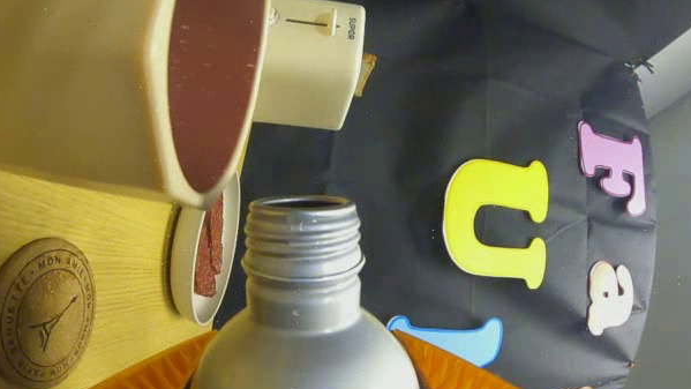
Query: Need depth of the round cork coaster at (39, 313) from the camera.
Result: About 4.7 inches.
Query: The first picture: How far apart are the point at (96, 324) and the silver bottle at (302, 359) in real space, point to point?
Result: About 6.7 inches.
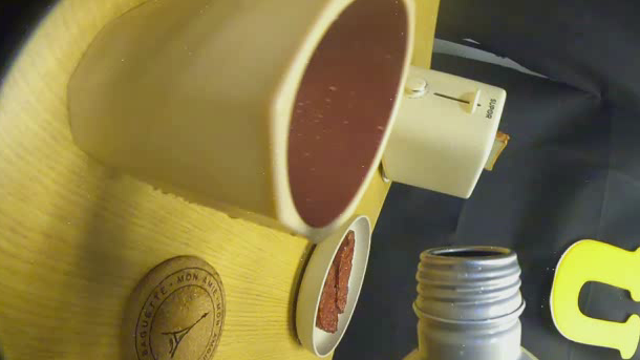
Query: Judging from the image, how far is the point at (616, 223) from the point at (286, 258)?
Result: About 32.7 inches.
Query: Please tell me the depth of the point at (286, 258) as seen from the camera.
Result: About 11.2 inches.
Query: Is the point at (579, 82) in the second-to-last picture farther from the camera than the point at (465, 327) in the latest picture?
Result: Yes.
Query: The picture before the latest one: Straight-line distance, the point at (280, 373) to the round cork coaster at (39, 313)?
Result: About 4.9 inches.
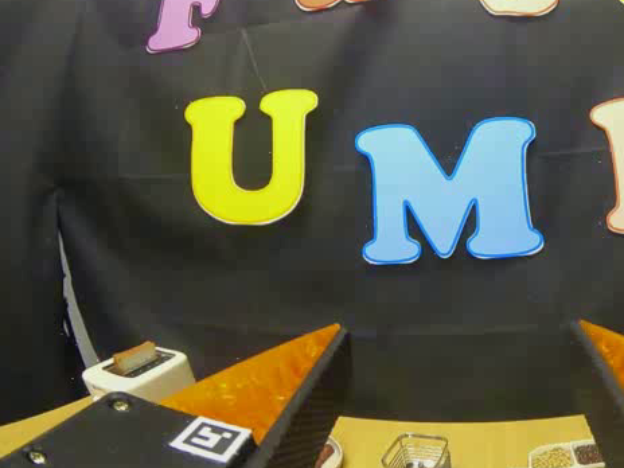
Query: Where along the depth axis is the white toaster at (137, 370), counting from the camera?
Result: About 28.9 inches.
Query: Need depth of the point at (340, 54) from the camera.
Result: About 32.8 inches.
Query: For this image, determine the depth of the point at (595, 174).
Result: About 26.4 inches.
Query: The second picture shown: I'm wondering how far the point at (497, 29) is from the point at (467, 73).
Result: About 7.0 inches.
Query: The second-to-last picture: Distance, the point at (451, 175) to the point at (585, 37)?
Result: About 28.5 inches.
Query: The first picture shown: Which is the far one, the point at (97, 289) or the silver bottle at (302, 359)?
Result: The point at (97, 289).
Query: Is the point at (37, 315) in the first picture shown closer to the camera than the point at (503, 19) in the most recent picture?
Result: Yes.
